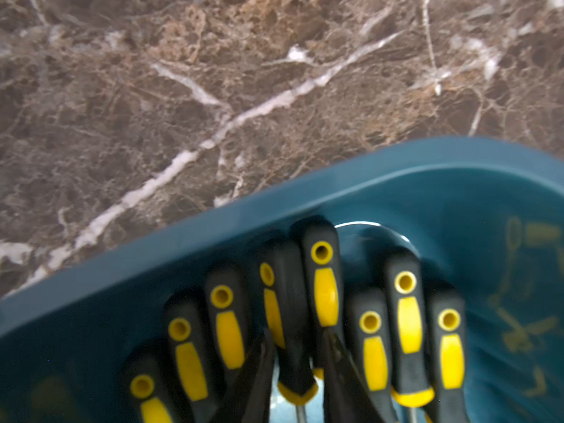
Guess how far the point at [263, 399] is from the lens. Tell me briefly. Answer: Estimated at 7.6 cm.
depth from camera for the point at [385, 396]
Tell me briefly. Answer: It's 9.2 cm away.
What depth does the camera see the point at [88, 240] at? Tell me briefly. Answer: About 11.4 cm from the camera.
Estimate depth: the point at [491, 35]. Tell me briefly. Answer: 10.5 cm from the camera.
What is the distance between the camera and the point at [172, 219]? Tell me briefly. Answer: Maybe 11.2 cm.
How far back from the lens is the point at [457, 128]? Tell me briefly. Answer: Maybe 10.6 cm.
